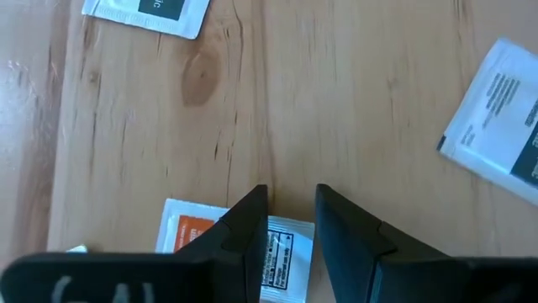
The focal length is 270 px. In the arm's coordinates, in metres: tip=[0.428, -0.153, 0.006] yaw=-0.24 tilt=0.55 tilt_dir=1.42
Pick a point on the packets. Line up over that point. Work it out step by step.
Packets: pixel (504, 118)
Spot straight below the gripper: (296, 201)
Offset right in the picture ≈ 0.084 m
Offset up in the picture ≈ 0.032 m
Picture right, in the arm's axes = (cos(yaw), sin(yaw)) = (cos(-0.24), sin(-0.24)) = (0.971, -0.238)
Picture up, in the arm's axes = (-sin(yaw), cos(yaw)) = (0.238, 0.971)
Move = offset right · picture right + offset up · picture up = 0.084 · (0.971, -0.238) + 0.032 · (0.238, 0.971) = (0.089, 0.011) m
Goal = tip + move = (0.428, -0.153) + (0.089, 0.011) = (0.517, -0.142) m
Length of the move = √(0.089² + 0.011²) = 0.090 m
Lined up before moving (within 0.02 m)? 0.090 ≥ 0.02, so no
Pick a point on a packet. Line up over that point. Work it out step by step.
Packet: pixel (277, 252)
Spot straight below the gripper: (296, 201)
Offset right in the picture ≈ -0.009 m
Offset up in the picture ≈ -0.020 m
Picture right, in the arm's axes = (cos(yaw), sin(yaw)) = (cos(-0.24), sin(-0.24)) = (0.971, -0.238)
Picture up, in the arm's axes = (-sin(yaw), cos(yaw)) = (0.238, 0.971)
Move = offset right · picture right + offset up · picture up = -0.009 · (0.971, -0.238) + (-0.020) · (0.238, 0.971) = (-0.013, -0.017) m
Goal = tip + move = (0.428, -0.153) + (-0.013, -0.017) = (0.415, -0.170) m
Length of the move = √((-0.013)² + (-0.017)²) = 0.021 m
Lined up before moving (within 0.02 m)? 0.021 ≥ 0.02, so no
